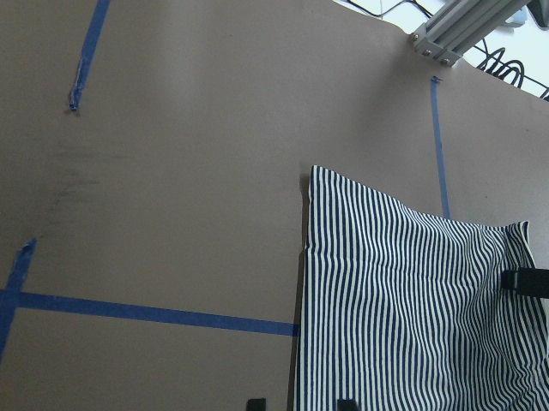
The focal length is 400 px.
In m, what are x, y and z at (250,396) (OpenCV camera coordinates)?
(-0.019, 0.144, 0.305)

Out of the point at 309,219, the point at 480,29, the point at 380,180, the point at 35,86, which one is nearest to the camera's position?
the point at 35,86

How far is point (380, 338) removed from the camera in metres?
0.36

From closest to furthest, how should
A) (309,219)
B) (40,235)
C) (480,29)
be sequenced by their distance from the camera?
1. (40,235)
2. (309,219)
3. (480,29)

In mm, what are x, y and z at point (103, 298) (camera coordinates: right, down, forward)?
(-122, 65, 285)

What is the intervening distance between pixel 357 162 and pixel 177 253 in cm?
21.9

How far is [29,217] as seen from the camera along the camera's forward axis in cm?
28.2

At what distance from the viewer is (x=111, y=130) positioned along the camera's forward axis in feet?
1.07

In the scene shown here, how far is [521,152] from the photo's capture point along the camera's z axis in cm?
56.8

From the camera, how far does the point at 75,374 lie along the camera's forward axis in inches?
10.36

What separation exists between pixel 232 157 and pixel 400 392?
10.22 inches

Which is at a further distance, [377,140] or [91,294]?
[377,140]

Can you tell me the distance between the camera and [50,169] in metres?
0.30

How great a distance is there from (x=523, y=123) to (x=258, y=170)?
0.46 meters

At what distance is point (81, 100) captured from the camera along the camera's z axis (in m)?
0.33

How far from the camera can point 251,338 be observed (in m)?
0.32

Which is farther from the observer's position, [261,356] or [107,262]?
[261,356]

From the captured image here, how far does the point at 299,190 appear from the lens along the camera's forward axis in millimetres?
387

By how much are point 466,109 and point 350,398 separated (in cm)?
41.4

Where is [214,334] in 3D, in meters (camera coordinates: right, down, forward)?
(-0.047, 0.098, 0.309)

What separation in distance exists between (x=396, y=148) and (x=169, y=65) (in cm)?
26.4

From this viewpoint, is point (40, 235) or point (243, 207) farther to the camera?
point (243, 207)

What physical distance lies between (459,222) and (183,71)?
1.136 feet
